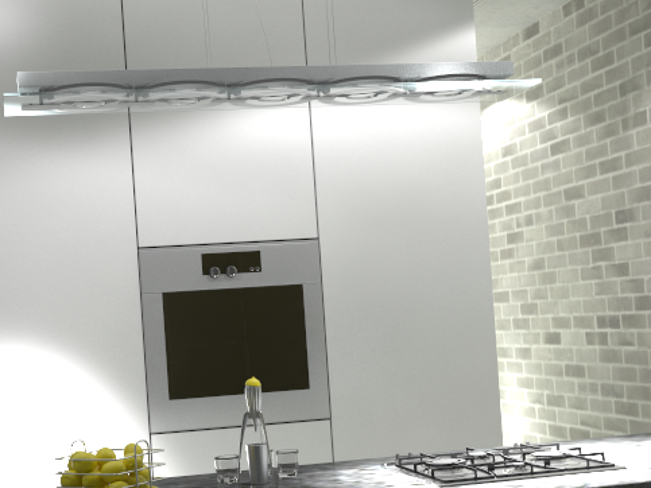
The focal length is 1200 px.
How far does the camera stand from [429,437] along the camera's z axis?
185 inches

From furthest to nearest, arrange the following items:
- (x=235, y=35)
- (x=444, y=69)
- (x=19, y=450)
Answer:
(x=235, y=35)
(x=19, y=450)
(x=444, y=69)

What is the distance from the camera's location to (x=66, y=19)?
446cm

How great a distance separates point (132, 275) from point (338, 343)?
0.84m

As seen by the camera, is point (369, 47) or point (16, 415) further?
point (369, 47)

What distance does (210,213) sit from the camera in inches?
179

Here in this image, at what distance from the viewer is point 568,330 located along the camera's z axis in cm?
665

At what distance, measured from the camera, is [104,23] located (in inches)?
177

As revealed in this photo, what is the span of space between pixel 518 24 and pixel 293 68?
3856mm

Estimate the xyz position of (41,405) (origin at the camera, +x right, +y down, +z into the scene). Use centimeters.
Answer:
(-105, 59, 433)

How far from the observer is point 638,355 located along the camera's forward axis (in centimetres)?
592

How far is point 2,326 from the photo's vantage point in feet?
14.2

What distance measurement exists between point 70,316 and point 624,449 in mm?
2054

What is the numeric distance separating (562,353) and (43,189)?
11.2 feet

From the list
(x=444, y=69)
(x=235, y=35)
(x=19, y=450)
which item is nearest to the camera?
(x=444, y=69)

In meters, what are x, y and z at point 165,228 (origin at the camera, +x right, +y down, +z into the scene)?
(-0.61, -0.06, 4.49)

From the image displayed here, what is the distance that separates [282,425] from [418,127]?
129 centimetres

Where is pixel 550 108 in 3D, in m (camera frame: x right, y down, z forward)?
(1.24, -0.75, 6.74)

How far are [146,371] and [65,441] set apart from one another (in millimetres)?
394

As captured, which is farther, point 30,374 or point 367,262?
point 367,262

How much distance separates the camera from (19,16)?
4418 mm

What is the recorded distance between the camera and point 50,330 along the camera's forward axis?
171 inches

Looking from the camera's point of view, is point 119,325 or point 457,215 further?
point 457,215
